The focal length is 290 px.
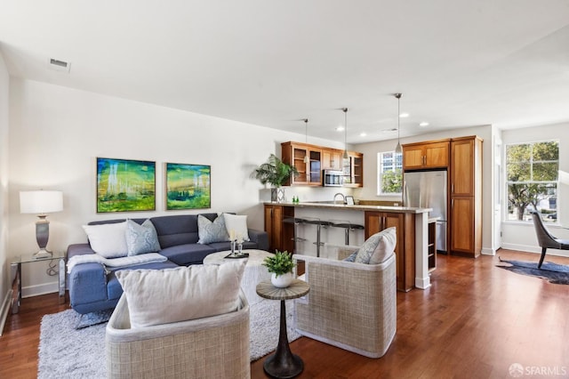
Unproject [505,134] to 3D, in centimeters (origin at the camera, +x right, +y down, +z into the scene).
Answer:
(484, -120, 639)

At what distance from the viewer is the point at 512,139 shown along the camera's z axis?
6.30 metres

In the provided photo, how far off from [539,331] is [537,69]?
8.88 ft

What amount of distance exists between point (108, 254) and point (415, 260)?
153 inches

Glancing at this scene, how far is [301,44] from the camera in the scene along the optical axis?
2.70 metres

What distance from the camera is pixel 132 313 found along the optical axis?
131 cm

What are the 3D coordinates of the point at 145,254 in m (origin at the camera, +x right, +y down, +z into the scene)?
(-1.75, 0.81, 3.68)

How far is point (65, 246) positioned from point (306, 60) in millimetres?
3770

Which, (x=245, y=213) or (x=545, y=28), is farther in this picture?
(x=245, y=213)

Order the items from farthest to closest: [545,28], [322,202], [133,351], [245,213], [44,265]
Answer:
[322,202], [245,213], [44,265], [545,28], [133,351]

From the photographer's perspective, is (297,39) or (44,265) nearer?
(297,39)

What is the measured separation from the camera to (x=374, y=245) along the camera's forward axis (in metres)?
2.33

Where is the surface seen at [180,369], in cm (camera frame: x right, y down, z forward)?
(-47, 80, 130)

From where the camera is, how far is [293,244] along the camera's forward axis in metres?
5.44

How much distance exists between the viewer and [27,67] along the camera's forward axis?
3188 millimetres

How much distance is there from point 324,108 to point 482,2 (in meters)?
2.74

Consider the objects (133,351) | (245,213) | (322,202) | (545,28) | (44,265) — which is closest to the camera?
(133,351)

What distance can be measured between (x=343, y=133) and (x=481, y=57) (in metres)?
3.86

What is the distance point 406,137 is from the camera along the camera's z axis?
7.14 meters

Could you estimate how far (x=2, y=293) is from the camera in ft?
9.77

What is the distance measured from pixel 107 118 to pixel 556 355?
5.45 m

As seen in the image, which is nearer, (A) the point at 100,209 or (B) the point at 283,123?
(A) the point at 100,209

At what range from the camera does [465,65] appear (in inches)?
122
